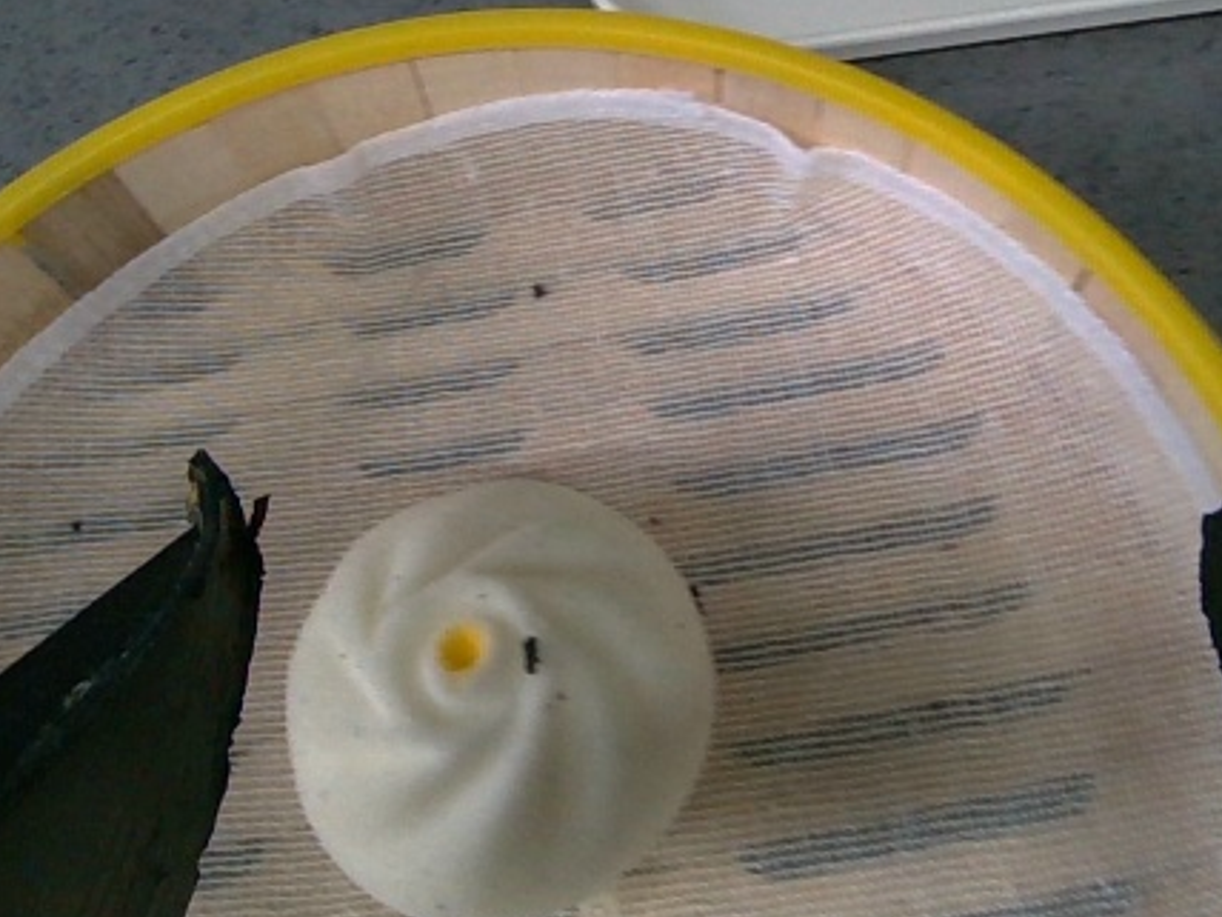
(1) More than 1.5 inches wide: is that true of the bun @ (501,707)?
Solution: yes
(2) Where along the depth axis is the bun @ (501,707), counting from the camera in inches? Roughly is fine.
Solution: 5 inches
